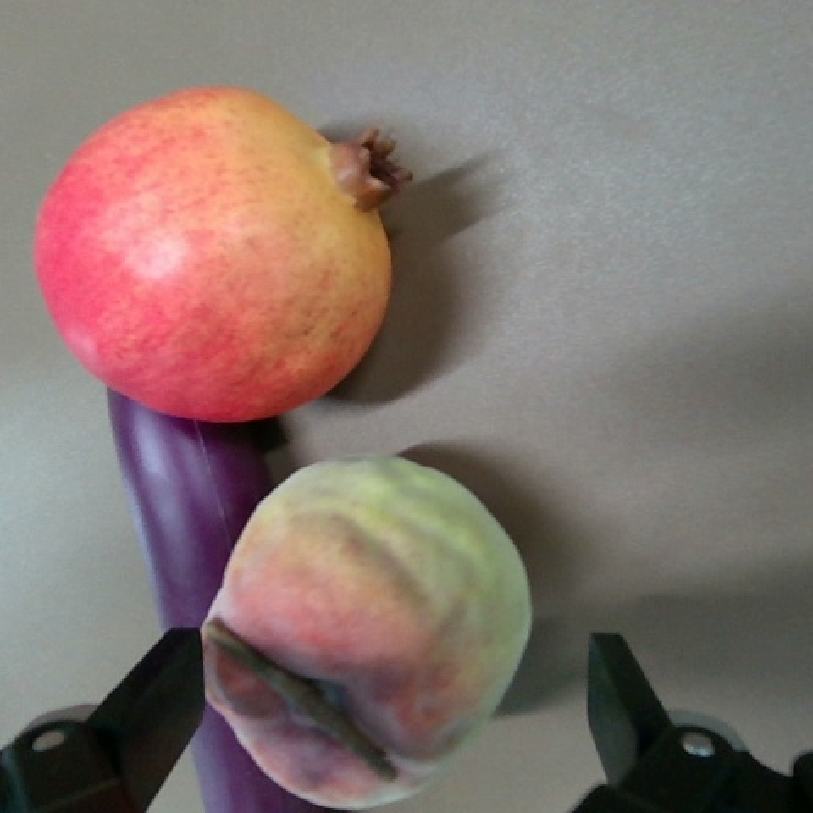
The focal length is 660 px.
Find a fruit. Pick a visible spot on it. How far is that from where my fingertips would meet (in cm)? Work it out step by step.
Where the fingertips would meet: pixel (401, 647), depth ≈ 16.4 cm
Fruit: pixel (366, 627), depth ≈ 12.9 cm
Ahead = object depth - fingertip depth = 12.9 - 16.4 = -3.5 cm
Right of the fingertips ≈ -0.5 cm
Down from the fingertips ≈ -1.7 cm
Total distance = sqrt(ahead^2 + right^2 + down^2) = sqrt((-3.5)^2 + (-0.5)^2 + (-1.7)^2) = 3.9 cm
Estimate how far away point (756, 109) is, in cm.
14.2
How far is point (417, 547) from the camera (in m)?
0.136
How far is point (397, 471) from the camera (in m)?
0.150
